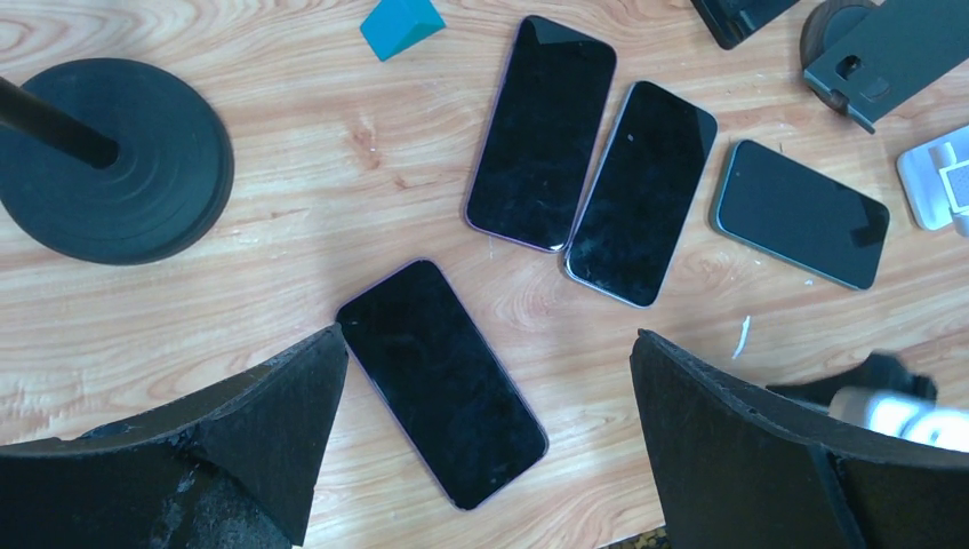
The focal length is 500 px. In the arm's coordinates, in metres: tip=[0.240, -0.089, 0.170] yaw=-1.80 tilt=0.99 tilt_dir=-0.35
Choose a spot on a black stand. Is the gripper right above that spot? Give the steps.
Black stand: at (115, 148)
Where the gripper would land: (441, 329)
Gap right in the picture ≈ -0.173 m
Gap up in the picture ≈ 0.092 m
Picture right, in the arm's axes = (cos(yaw), sin(yaw)) = (cos(-1.80), sin(-1.80)) = (-0.227, -0.974)
Picture up, in the arm's axes = (-sin(yaw), cos(yaw)) = (0.974, -0.227)
Move = gap right × picture right + gap up × picture up = -0.173 × (-0.227, -0.974) + 0.092 × (0.974, -0.227) = (0.129, 0.148) m
Target = tip + move = (0.240, -0.089) + (0.129, 0.148) = (0.369, 0.059) m
Length of the move = √(0.129² + 0.148²) = 0.196 m
Lined up (within 0.02 m)? 0.196 ≥ 0.02, so no
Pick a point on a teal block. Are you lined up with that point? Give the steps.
Teal block: at (401, 22)
Where the gripper would land: (441, 329)
Gap right in the picture ≈ -0.029 m
Gap up in the picture ≈ 0.182 m
Picture right, in the arm's axes = (cos(yaw), sin(yaw)) = (cos(-1.80), sin(-1.80)) = (-0.227, -0.974)
Picture up, in the arm's axes = (-sin(yaw), cos(yaw)) = (0.974, -0.227)
Move = gap right × picture right + gap up × picture up = -0.029 × (-0.227, -0.974) + 0.182 × (0.974, -0.227) = (0.184, -0.013) m
Target = tip + move = (0.240, -0.089) + (0.184, -0.013) = (0.424, -0.102) m
Length of the move = √(0.184² + (-0.013)²) = 0.184 m
Lined up (within 0.02 m)? 0.184 ≥ 0.02, so no
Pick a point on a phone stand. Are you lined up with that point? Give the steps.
Phone stand: at (934, 165)
Where the gripper would land: (441, 329)
Gap right in the picture ≈ 0.366 m
Gap up in the picture ≈ 0.125 m
Picture right, in the arm's axes = (cos(yaw), sin(yaw)) = (cos(-1.80), sin(-1.80)) = (-0.227, -0.974)
Picture up, in the arm's axes = (-sin(yaw), cos(yaw)) = (0.974, -0.227)
Move = gap right × picture right + gap up × picture up = 0.366 × (-0.227, -0.974) + 0.125 × (0.974, -0.227) = (0.039, -0.385) m
Target = tip + move = (0.240, -0.089) + (0.039, -0.385) = (0.279, -0.474) m
Length of the move = √(0.039² + (-0.385)²) = 0.387 m
Lined up (within 0.02 m)? 0.387 ≥ 0.02, so no
